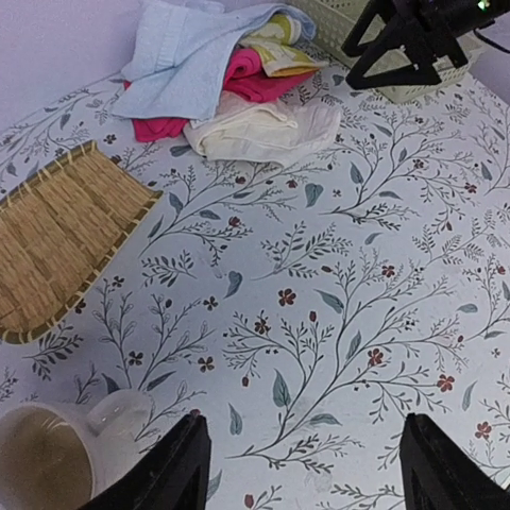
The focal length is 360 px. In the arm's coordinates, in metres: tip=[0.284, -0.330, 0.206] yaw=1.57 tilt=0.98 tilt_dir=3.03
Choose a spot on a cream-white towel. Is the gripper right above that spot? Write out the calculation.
Cream-white towel: at (273, 132)
Spot straight below the gripper: (267, 436)
Offset right in the picture ≈ -0.009 m
Offset up in the picture ≈ 0.303 m
Picture right, in the arm's axes = (cos(yaw), sin(yaw)) = (cos(1.57), sin(1.57)) = (0.001, 1.000)
Picture up, in the arm's axes = (-sin(yaw), cos(yaw)) = (-1.000, 0.001)
Move = offset right × picture right + offset up × picture up = -0.009 × (0.001, 1.000) + 0.303 × (-1.000, 0.001) = (-0.303, -0.009) m
Goal = tip + move = (0.284, -0.330) + (-0.303, -0.009) = (-0.019, -0.339) m
Distance to move = √((-0.303)² + (-0.009)²) = 0.303 m
Lined up (within 0.02 m)? 0.303 ≥ 0.02, so no
